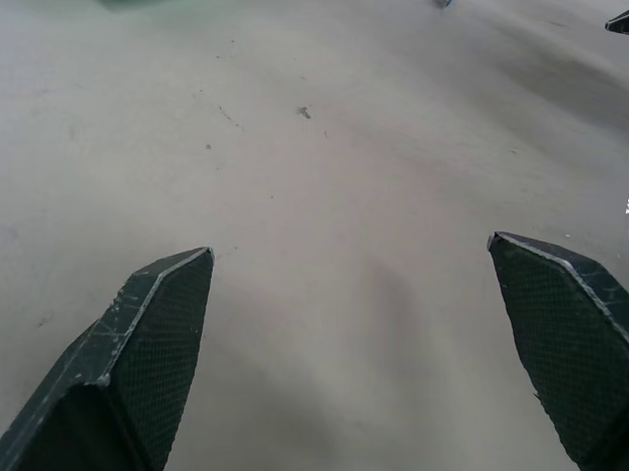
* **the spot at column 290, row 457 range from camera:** 0.100 m
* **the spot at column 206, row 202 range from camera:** 0.146 m
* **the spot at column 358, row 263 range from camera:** 0.145 m
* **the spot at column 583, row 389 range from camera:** 0.065 m
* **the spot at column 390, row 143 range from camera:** 0.190 m
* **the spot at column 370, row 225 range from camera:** 0.156 m
